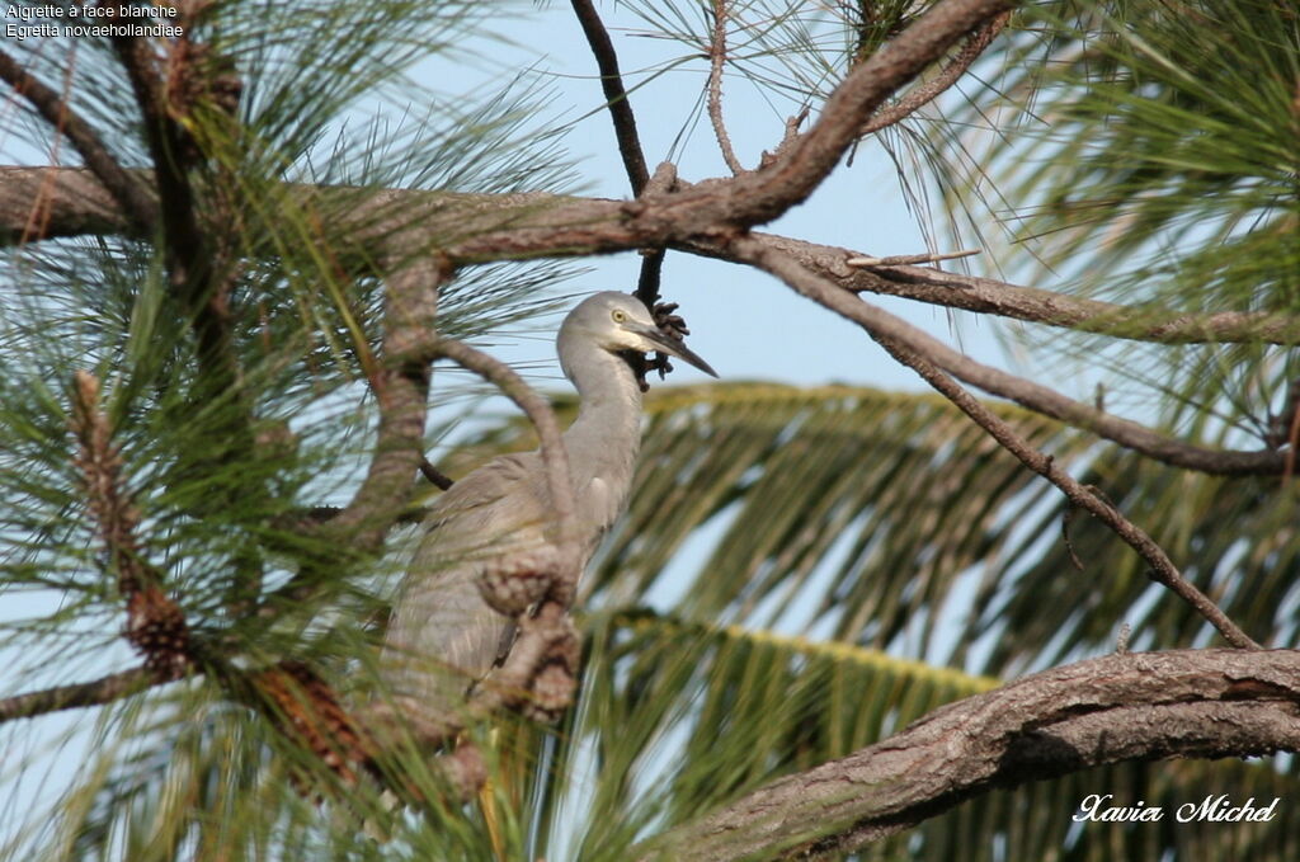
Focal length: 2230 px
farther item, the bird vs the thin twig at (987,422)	bird
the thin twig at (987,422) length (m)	0.51
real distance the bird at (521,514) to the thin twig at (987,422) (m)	0.53
